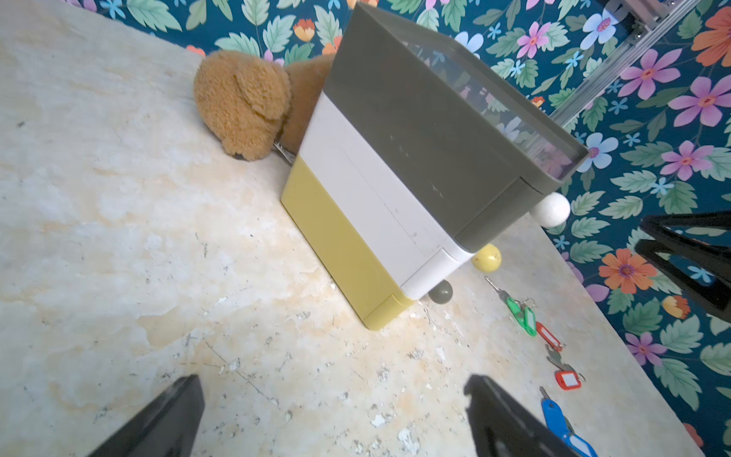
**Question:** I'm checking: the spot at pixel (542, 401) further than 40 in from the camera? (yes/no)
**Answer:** no

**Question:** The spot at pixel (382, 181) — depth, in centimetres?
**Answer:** Estimated at 24.8 cm.

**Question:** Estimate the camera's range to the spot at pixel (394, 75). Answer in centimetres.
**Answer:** It's 22.0 cm away.

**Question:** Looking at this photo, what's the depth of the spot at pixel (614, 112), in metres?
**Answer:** Estimated at 0.726 m.

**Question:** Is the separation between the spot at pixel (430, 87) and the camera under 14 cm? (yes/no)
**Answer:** no

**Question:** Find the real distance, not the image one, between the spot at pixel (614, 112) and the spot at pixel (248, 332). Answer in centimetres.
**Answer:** About 90.9 cm, straight-line.

